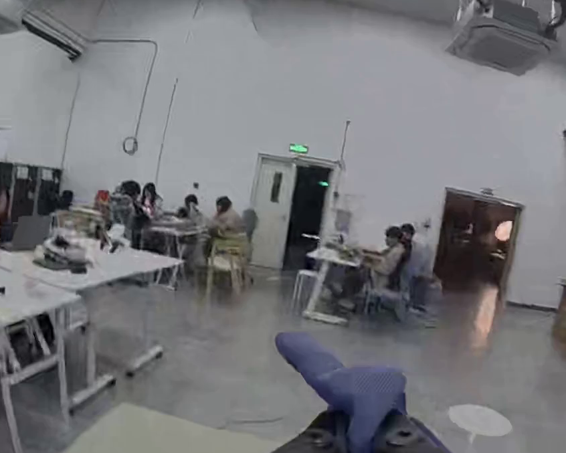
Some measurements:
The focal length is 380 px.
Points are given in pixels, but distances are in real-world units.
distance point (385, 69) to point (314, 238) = 344 cm.
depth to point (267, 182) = 704 cm.
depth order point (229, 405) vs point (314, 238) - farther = Point (314, 238).
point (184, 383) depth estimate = 241 cm.
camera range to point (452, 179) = 647 cm.
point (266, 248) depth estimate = 710 cm.
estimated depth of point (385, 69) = 659 cm.
